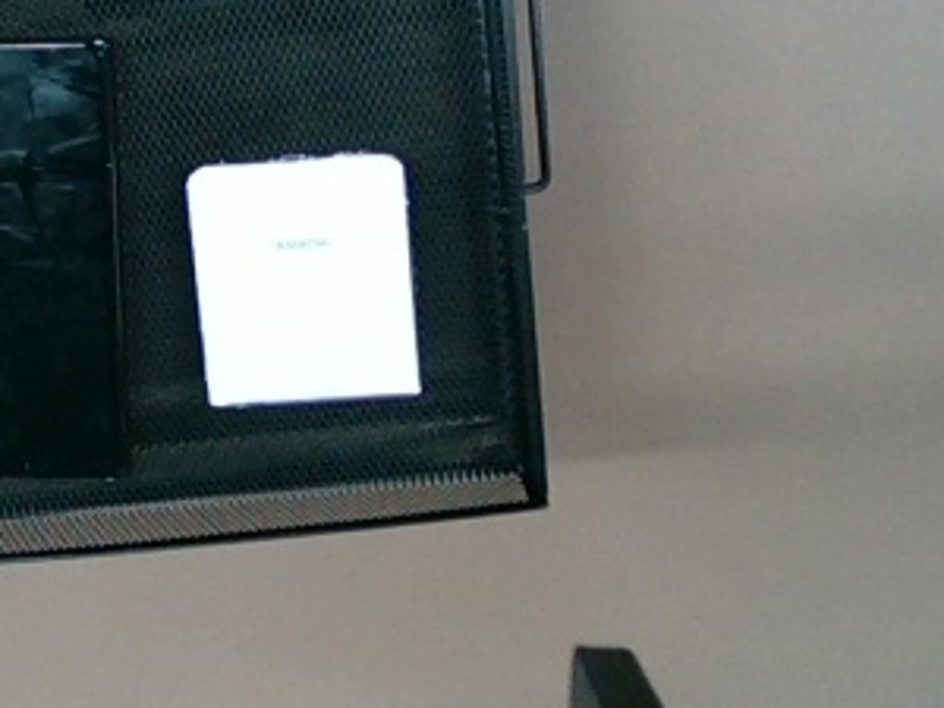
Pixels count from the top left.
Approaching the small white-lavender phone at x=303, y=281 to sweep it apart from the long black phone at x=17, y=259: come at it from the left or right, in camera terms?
left
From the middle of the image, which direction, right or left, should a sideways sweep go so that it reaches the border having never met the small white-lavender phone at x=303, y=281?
right
